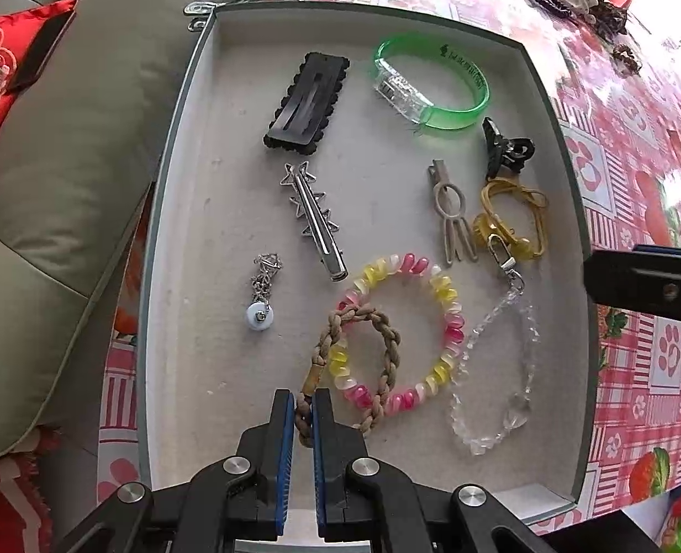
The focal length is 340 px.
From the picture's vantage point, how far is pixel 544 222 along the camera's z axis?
0.179 metres

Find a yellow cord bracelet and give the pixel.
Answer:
(517, 217)

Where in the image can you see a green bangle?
[434, 81]

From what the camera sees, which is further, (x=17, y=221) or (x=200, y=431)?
(x=17, y=221)

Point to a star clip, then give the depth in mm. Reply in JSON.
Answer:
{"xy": [315, 219], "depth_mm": 158}

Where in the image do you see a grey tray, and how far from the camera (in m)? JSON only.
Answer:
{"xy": [548, 120], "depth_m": 0.169}

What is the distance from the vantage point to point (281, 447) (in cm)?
8.5

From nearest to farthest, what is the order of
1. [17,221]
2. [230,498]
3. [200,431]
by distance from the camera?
1. [230,498]
2. [200,431]
3. [17,221]

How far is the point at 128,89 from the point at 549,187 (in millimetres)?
414

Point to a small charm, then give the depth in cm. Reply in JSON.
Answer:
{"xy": [263, 294], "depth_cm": 15.3}

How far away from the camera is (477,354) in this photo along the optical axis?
0.158 metres

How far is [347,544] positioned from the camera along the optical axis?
0.111 m

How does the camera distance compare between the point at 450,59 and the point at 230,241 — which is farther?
the point at 450,59

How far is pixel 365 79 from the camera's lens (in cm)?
18.6

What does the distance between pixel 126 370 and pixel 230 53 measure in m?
0.201

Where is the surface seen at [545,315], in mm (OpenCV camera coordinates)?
(117, 19, 167)

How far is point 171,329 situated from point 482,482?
0.178m

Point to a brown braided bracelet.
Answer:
(387, 338)

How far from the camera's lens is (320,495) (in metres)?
0.070

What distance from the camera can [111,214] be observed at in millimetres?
305

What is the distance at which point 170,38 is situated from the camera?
0.305 metres

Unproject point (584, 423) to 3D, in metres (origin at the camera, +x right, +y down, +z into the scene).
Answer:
(0.130, 0.070, 0.131)

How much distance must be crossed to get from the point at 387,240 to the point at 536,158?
123 millimetres
